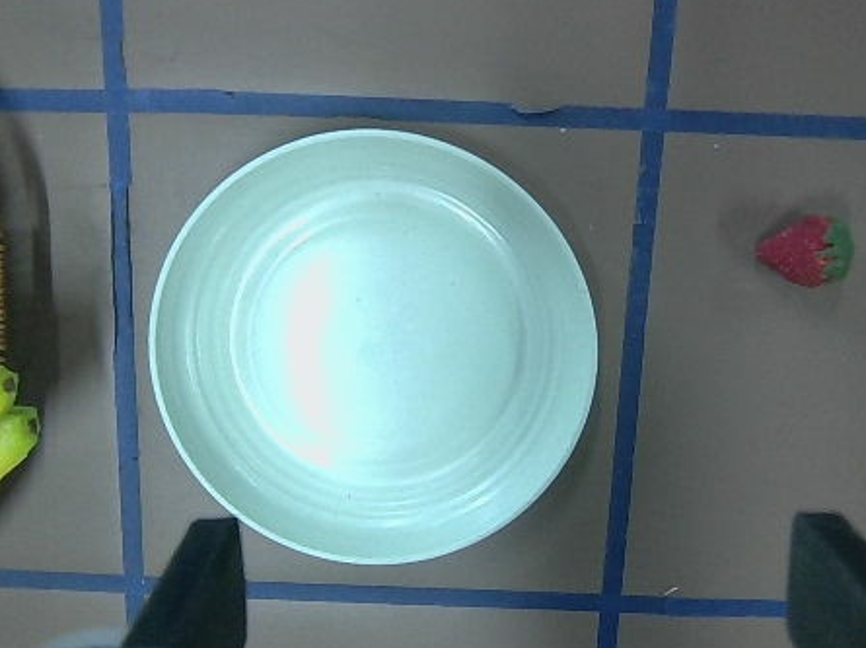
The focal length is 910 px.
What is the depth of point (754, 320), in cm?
42.4
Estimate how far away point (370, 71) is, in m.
0.400
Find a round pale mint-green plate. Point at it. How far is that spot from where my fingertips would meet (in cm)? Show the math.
Where the fingertips would meet: pixel (515, 535), depth: about 15.9 cm
Round pale mint-green plate: pixel (376, 337), depth: about 41.9 cm
Ahead = object depth - fingertip depth = 41.9 - 15.9 = 26.0 cm
Right of the fingertips: about -4.5 cm
Down from the fingertips: about -2.8 cm
Distance = sqrt(ahead^2 + right^2 + down^2) = sqrt(26.0^2 + (-4.5)^2 + (-2.8)^2) = 26.5 cm
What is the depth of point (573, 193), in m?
0.411
